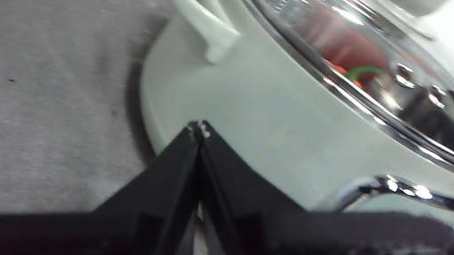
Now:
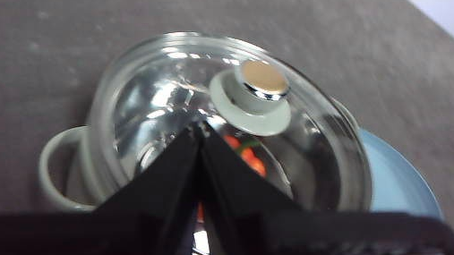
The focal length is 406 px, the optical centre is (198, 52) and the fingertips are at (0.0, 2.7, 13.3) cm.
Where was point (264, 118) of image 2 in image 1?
[413, 19]
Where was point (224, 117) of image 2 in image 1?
[366, 10]
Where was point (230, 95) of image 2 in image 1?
out of view
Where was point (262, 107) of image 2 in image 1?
[426, 0]
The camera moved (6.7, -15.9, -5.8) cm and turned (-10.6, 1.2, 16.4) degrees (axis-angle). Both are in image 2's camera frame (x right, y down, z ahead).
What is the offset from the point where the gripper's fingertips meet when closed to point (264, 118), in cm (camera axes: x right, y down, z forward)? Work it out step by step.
Same point in image 1: (413, 19)
Lens distortion: small
Corrected for the turn = (413, 19) rotated by (10.6, -1.2, -16.4) degrees = (383, -118)
Parallax in y = -118 − 118 = -236 px
Pixels from centre = -118 − 52 = -170 px
Depth = (focal length × move down − pixels from centre × move ahead) / parallax = (406 × (-15.9) − (-170) × (-5.8)) / (-236) = (-6455.4 − 986) / (-236) = -7441.4 / (-236) = 31.5 cm
Right of the camera = (x − centre x) × depth / focal length = (264 − 198) × 31.5 / 406 = 5.1 cm
Down from the camera = (y − centre y) × depth / focal length = (118 − 52) × 31.5 / 406 = 5.1 cm
Offset = (right, down, depth) − fingertips = (5.1, 5.1, 31.5) − (0.0, 2.7, 13.3) = (5.1, 2.4, 18.2) cm
Between the fingers? no
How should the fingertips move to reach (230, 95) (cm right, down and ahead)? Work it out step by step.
Same point in image 1: out of view, so can't triangulate
Depth by eye ≈ 31.6 cm
Right of the camera = (x − centre x) × depth / focal length = (230 − 198) × 31.6 / 406 = 2.5 cm
Down from the camera = (y − centre y) × depth / focal length = (95 − 52) × 31.6 / 406 = 3.3 cm
Offset = (right, down, depth) − fingertips = (2.5, 3.3, 31.6) − (0.0, 2.7, 13.3) = (2.5, 0.6, 18.3) cm
Between the fingers? no
